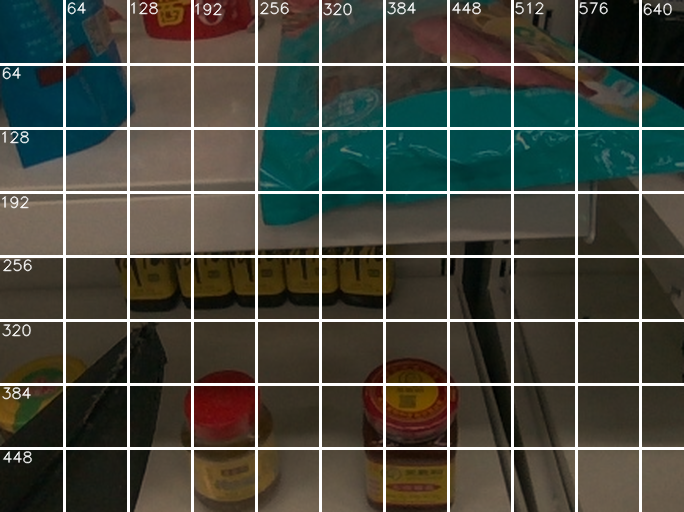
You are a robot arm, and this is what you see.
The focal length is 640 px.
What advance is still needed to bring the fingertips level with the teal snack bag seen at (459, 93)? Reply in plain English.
8.5 inches more.
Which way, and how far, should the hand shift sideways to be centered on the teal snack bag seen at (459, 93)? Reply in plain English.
Best guess: 1.6 inches right.
